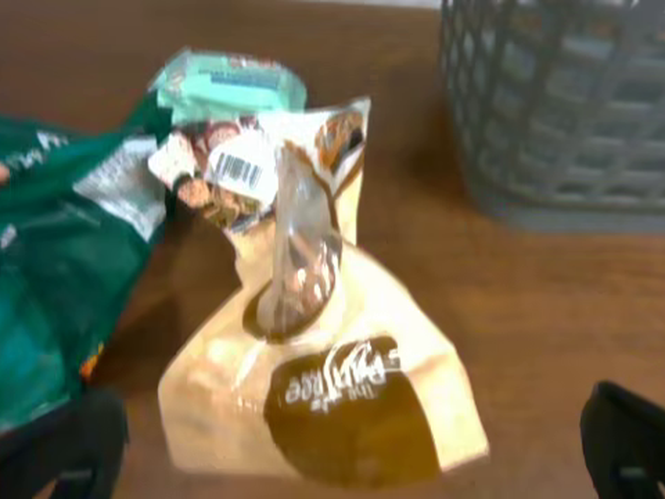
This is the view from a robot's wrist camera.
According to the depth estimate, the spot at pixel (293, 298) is 0.20 m from the camera.
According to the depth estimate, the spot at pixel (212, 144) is 0.23 m from the camera.
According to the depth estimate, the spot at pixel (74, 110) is 0.38 m from the camera.
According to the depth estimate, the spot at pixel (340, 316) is 0.21 m from the camera.
